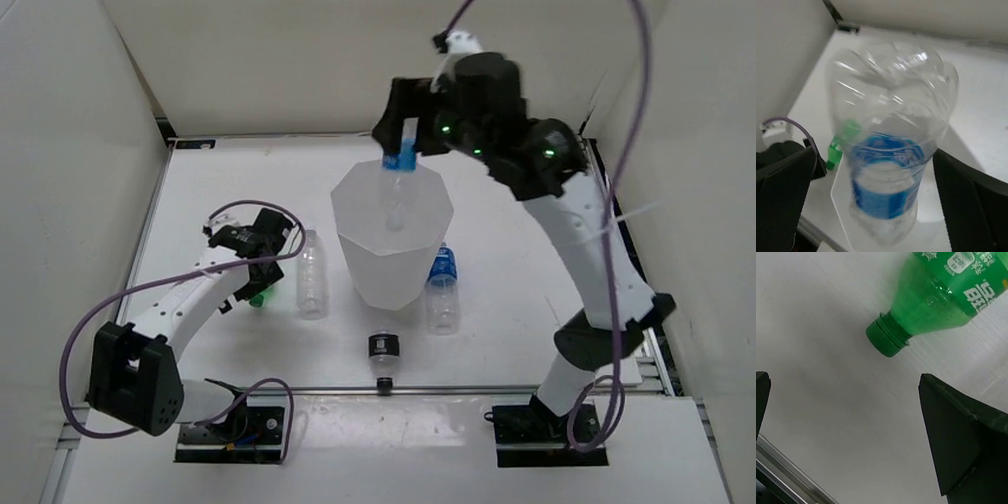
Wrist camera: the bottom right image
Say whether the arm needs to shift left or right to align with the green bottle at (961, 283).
right
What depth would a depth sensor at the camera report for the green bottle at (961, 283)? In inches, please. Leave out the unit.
6.3
